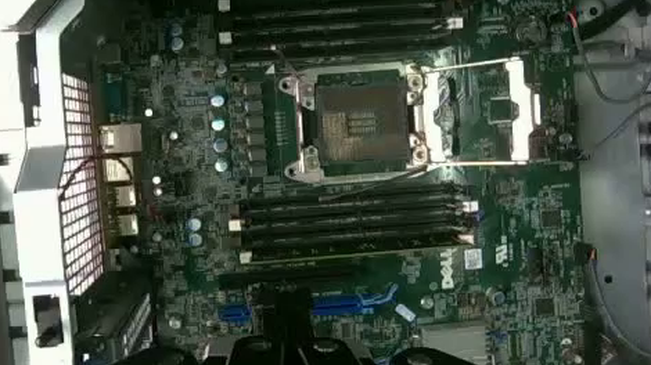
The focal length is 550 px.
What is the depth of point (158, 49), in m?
0.35
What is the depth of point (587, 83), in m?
0.36
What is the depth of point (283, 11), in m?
0.35
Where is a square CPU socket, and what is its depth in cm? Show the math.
Pixel: (360, 118)
Edges: (319, 124), (406, 120)
Span in the image = sqrt((406 - 319)^2 + (124 - 120)^2) = 87 px
Actual span: about 5.6 cm
Depth = focal length * actual span / span in the image = 550 * 5.6 / 87 = 35.4 cm
